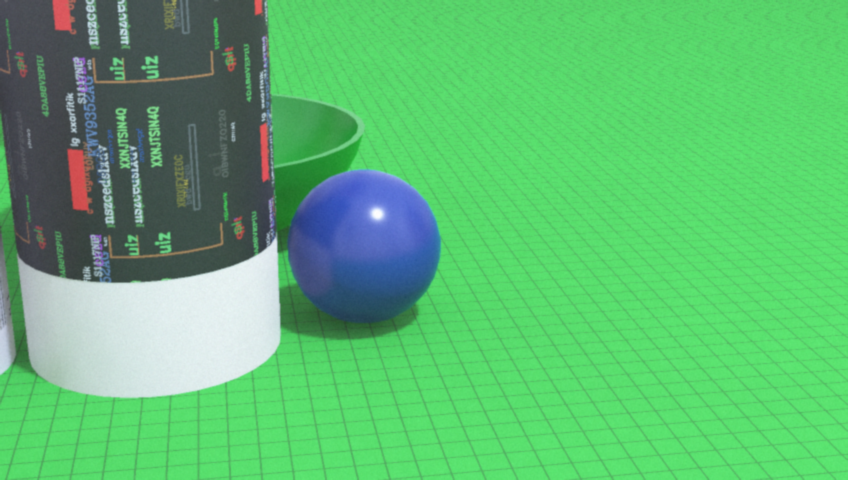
> Now determine: pixel (x=297, y=157) or pixel (x=138, y=380), which is farther from the camera?
pixel (x=297, y=157)
> which of pixel (x=397, y=109) and the ball @ (x=364, y=246) does the camera see from farther away
pixel (x=397, y=109)
> Guess how far pixel (x=501, y=16) is from the lens. (Unit: centimeters) Leave out the unit.
114.5
